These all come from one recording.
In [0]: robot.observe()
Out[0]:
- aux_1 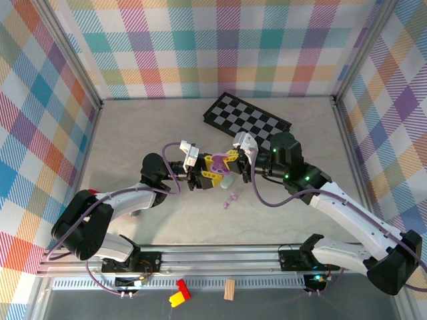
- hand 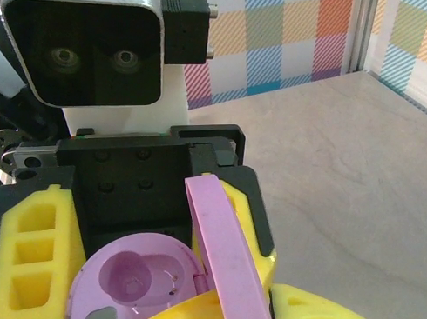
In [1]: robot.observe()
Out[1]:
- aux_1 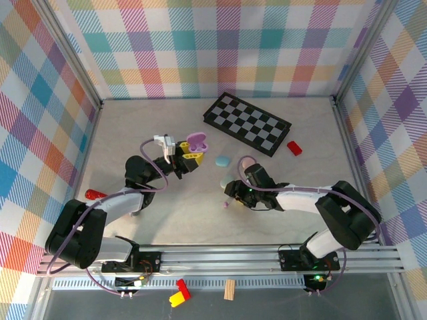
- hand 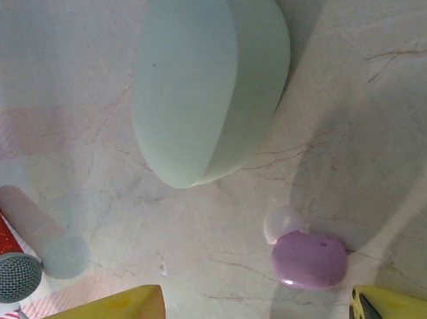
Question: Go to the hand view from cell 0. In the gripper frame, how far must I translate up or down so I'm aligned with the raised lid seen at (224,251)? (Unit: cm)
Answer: Jog 2.7 centimetres up.

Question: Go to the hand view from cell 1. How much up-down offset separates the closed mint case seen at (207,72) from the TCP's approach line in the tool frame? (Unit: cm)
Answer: Looks like 5.9 centimetres up.

